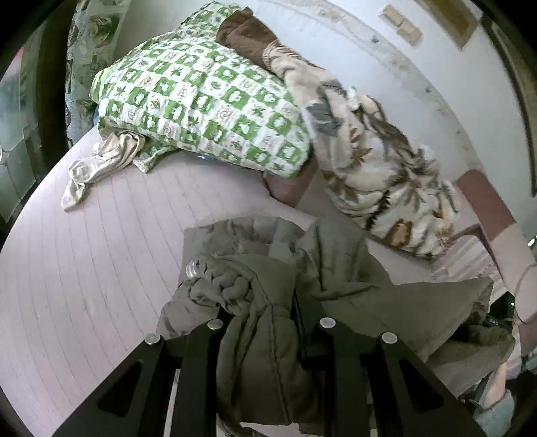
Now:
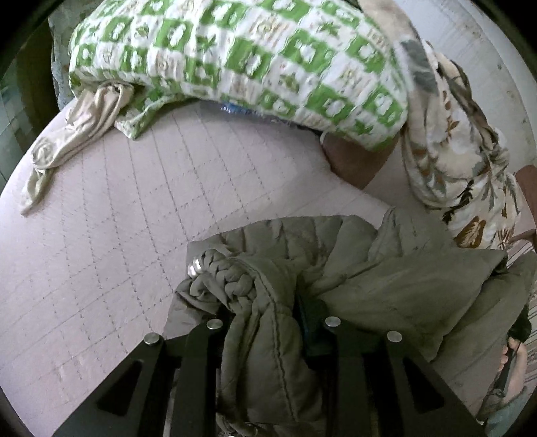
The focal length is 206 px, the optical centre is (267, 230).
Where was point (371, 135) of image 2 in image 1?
[283, 170]
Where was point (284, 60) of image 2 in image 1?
[233, 133]
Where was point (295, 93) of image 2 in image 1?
[239, 150]
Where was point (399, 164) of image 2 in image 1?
[318, 185]
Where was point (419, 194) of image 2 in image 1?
[336, 205]
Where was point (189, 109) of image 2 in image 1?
[179, 155]
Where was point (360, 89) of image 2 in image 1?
[274, 145]
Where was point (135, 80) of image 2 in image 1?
[147, 134]
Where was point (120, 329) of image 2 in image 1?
[141, 275]
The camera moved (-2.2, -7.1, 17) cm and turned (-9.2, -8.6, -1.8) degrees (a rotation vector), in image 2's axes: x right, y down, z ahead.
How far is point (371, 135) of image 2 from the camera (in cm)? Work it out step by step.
Match in image 1: (283, 170)
Lens distortion: too large to triangulate
Depth by eye ≈ 19.4 cm
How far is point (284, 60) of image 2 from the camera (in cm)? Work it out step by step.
Match in image 1: (233, 133)
Lens distortion: too large to triangulate
Depth by eye ≈ 14.4 cm
